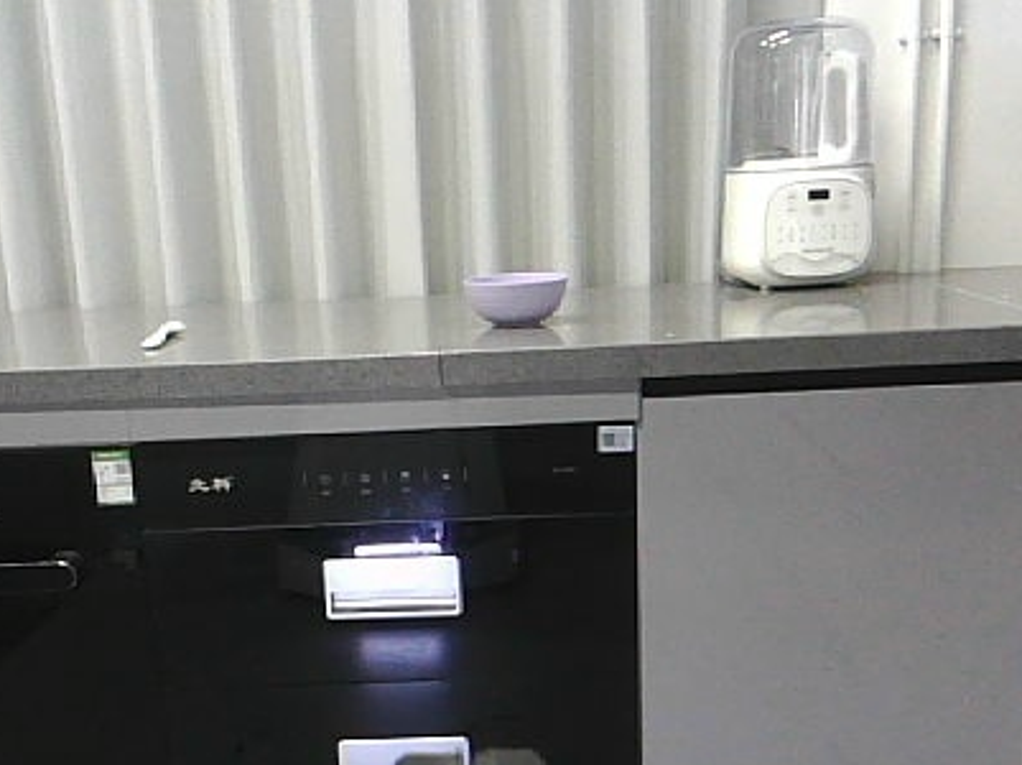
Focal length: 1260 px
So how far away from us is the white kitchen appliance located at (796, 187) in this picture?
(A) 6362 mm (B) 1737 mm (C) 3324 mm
B
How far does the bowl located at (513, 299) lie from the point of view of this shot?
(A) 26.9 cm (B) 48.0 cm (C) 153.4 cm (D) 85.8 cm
C
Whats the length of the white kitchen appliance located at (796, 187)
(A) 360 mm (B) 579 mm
A
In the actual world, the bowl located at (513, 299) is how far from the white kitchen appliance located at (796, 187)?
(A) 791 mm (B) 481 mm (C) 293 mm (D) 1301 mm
B
